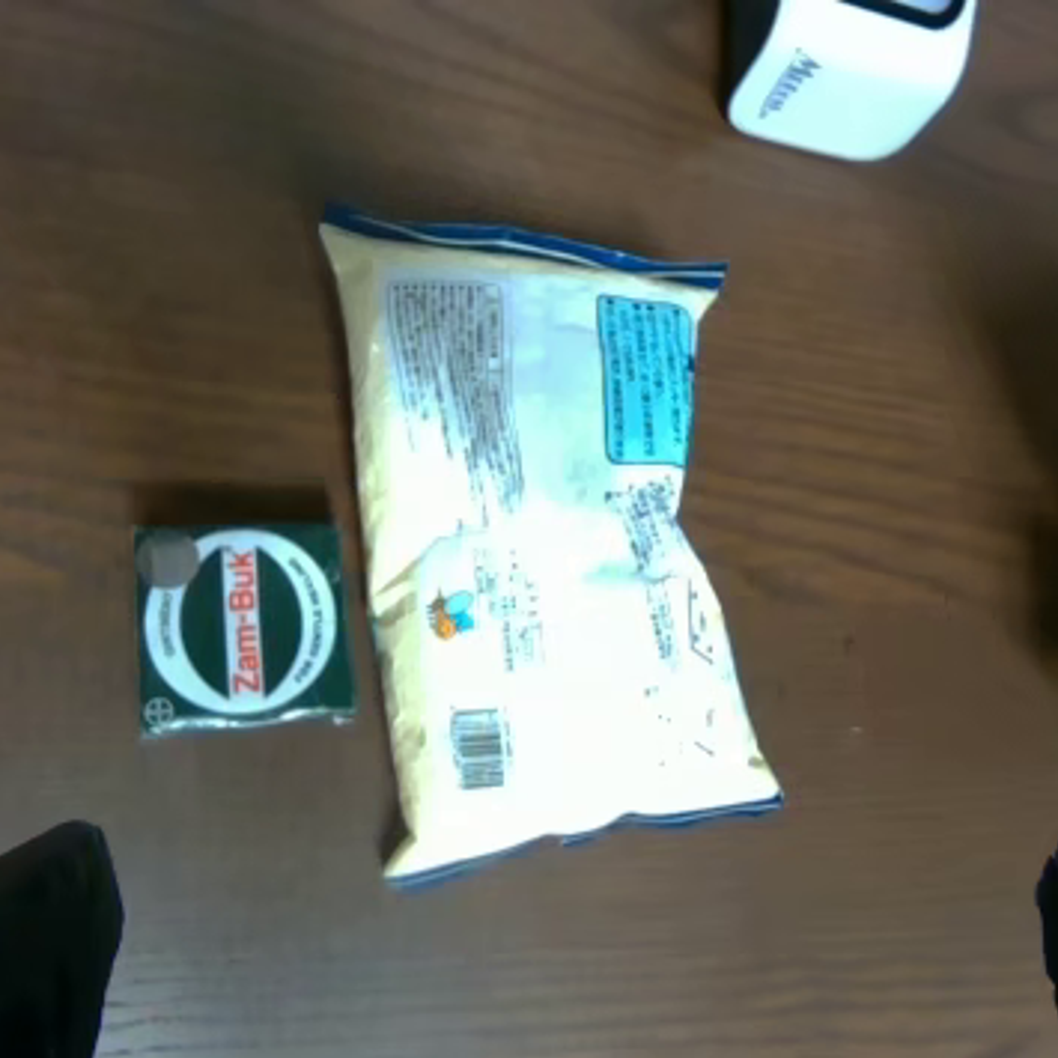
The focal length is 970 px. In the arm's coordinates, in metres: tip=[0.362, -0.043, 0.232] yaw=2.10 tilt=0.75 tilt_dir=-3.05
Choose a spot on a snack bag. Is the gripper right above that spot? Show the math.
Snack bag: pixel (573, 728)
Where the gripper would land: (301, 782)
Gap right in the image ≈ 0.077 m
Gap up in the image ≈ 0.017 m
Image right, in the arm's axes = (cos(yaw), sin(yaw)) = (cos(2.10), sin(2.10)) = (-0.505, 0.863)
Image up, in the arm's axes = (-sin(yaw), cos(yaw)) = (-0.863, -0.505)
Move = gap right × image right + gap up × image up = 0.077 × (-0.505, 0.863) + 0.017 × (-0.863, -0.505) = (-0.054, 0.058) m
New position = tip + move = (0.362, -0.043) + (-0.054, 0.058) = (0.308, 0.015) m
Distance to move = √((-0.054)² + 0.058²) = 0.079 m
Lined up (within 0.02 m)? 0.079 ≥ 0.02, so no
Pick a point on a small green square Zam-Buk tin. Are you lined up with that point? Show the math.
Small green square Zam-Buk tin: pixel (242, 585)
Where the gripper would land: (301, 782)
Gap right in the image ≈ -0.024 m
Gap up in the image ≈ 0.059 m
Image right, in the arm's axes = (cos(yaw), sin(yaw)) = (cos(2.10), sin(2.10)) = (-0.505, 0.863)
Image up, in the arm's axes = (-sin(yaw), cos(yaw)) = (-0.863, -0.505)
Move = gap right × image right + gap up × image up = -0.024 × (-0.505, 0.863) + 0.059 × (-0.863, -0.505) = (-0.039, -0.051) m
New position = tip + move = (0.362, -0.043) + (-0.039, -0.051) = (0.323, -0.094) m
Distance to move = √((-0.039)² + (-0.051)²) = 0.064 m
Lined up (within 0.02 m)? 0.064 ≥ 0.02, so no
